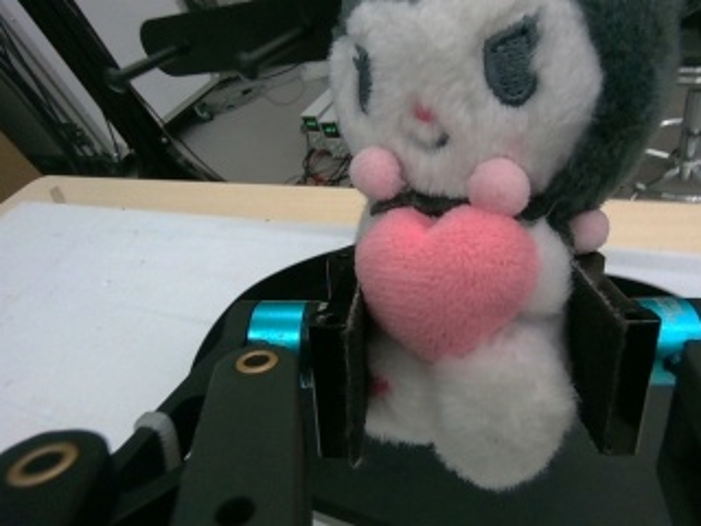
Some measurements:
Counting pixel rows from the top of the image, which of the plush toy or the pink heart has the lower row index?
The plush toy

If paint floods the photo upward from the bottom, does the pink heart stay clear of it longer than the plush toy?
No

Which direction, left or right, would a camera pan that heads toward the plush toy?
Right

